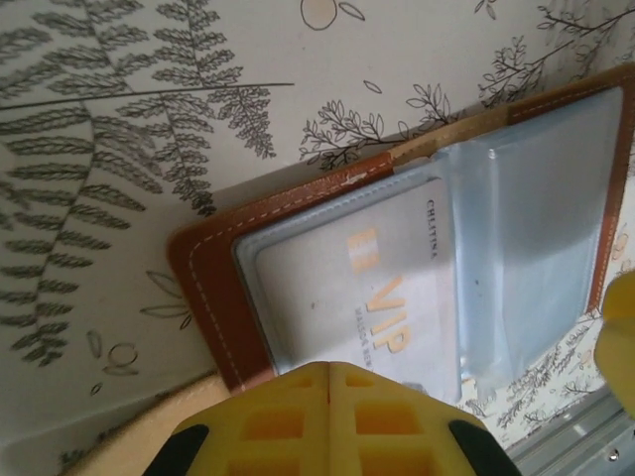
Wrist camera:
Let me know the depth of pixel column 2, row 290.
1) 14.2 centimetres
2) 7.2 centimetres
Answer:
2
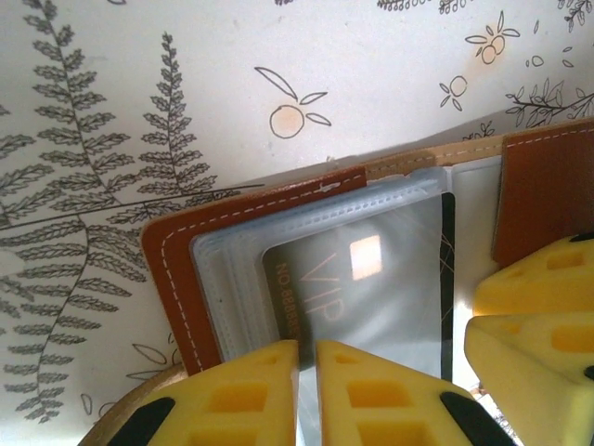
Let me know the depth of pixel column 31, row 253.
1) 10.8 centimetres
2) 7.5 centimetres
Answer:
2
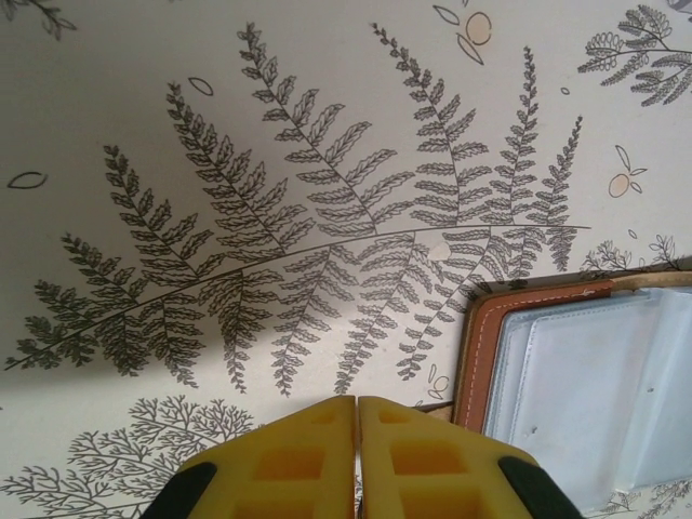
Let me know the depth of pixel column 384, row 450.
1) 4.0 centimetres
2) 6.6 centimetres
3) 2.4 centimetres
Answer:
2
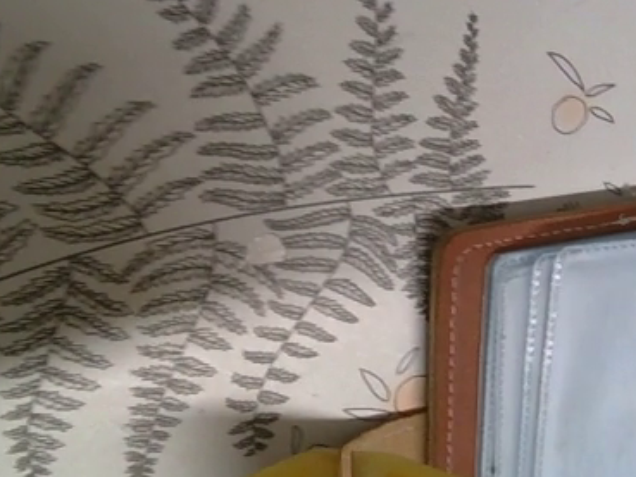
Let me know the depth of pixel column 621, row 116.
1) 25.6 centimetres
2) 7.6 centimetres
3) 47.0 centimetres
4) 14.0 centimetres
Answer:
4
